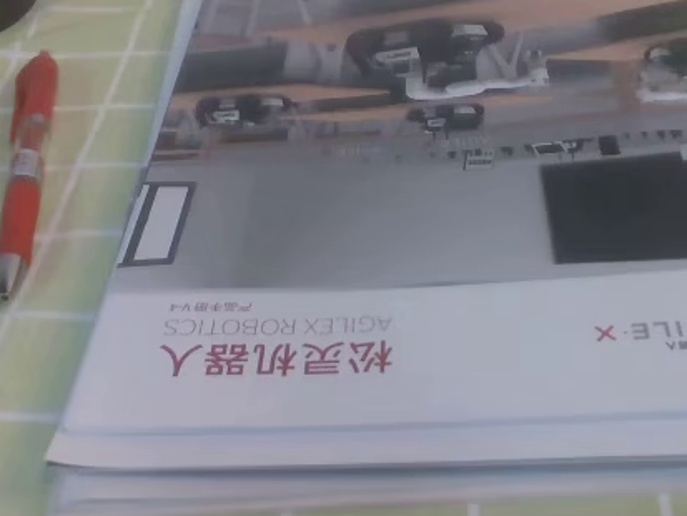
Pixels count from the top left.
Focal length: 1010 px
Locate any brochures with one point.
Answer:
<464, 225>
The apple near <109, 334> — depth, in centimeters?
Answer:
not found
